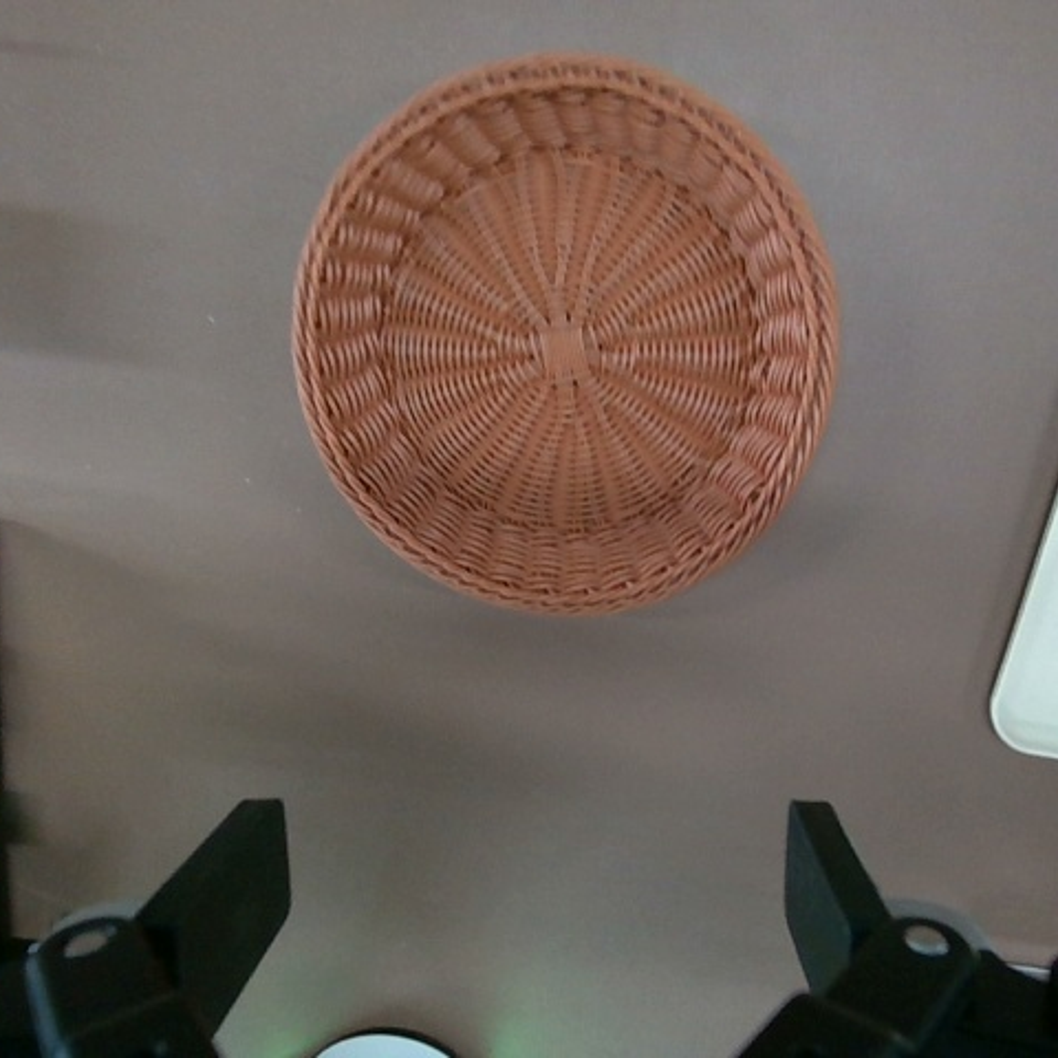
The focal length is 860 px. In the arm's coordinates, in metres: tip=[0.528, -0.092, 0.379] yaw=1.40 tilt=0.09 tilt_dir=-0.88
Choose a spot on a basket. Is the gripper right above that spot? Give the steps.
Basket: at (565, 314)
Going straight down, the gripper lands at: (618, 486)
Offset right in the image ≈ -0.029 m
Offset up in the image ≈ 0.103 m
Image right, in the arm's axes = (cos(yaw), sin(yaw)) = (cos(1.40), sin(1.40)) = (0.170, 0.985)
Image up, in the arm's axes = (-sin(yaw), cos(yaw)) = (-0.985, 0.170)
Move = offset right × image right + offset up × image up = -0.029 × (0.170, 0.985) + 0.103 × (-0.985, 0.170) = (-0.106, -0.011) m
Goal = tip + move = (0.528, -0.092) + (-0.106, -0.011) = (0.422, -0.103) m
Distance to move = √((-0.106)² + (-0.011)²) = 0.107 m
Lined up (within 0.02 m)? 0.107 ≥ 0.02, so no
